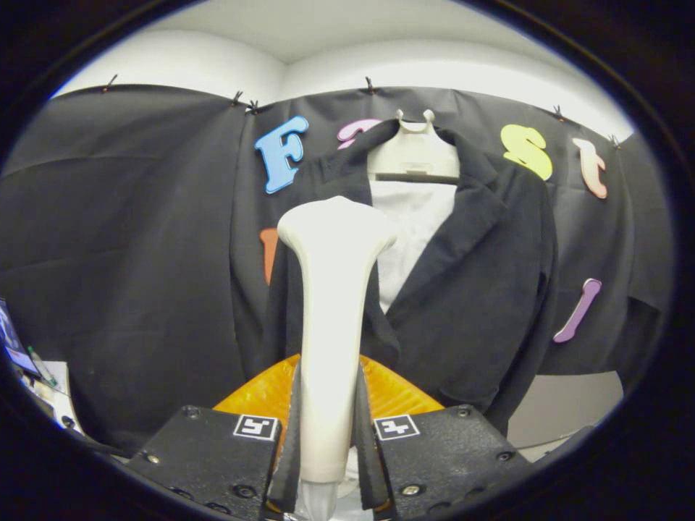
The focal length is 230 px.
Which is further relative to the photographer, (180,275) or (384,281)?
(180,275)

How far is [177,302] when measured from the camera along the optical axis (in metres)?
0.675

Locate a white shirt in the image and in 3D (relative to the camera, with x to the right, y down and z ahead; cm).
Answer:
(409,232), at (7.5, -3.9, 27.5)

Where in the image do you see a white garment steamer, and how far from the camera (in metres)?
(331, 305), 0.129 metres

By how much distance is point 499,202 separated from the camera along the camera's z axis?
0.721 ft

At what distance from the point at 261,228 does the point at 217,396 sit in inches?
38.38

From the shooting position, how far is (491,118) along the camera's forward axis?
0.543 metres

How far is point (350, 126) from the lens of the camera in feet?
2.385

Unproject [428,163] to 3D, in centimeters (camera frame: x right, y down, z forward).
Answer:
(11.1, -15.0, 27.5)

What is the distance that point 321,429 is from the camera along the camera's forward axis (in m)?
0.086

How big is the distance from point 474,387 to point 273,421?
10.90 inches

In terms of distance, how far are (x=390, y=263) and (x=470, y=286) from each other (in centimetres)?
10.2

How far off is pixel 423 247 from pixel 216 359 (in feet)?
3.379

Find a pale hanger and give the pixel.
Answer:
(414, 155)

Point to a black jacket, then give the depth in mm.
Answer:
[478,289], 236 mm

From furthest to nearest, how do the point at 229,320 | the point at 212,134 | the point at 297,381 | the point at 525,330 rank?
the point at 229,320, the point at 212,134, the point at 525,330, the point at 297,381

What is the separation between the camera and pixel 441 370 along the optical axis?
241 millimetres

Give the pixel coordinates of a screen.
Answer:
(11, 336)

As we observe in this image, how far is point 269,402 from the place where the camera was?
0.263 feet

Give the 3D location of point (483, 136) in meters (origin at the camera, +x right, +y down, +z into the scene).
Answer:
(0.475, -0.484, 0.576)

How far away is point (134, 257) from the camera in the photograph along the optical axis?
0.508 metres

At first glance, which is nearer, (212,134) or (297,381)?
(297,381)
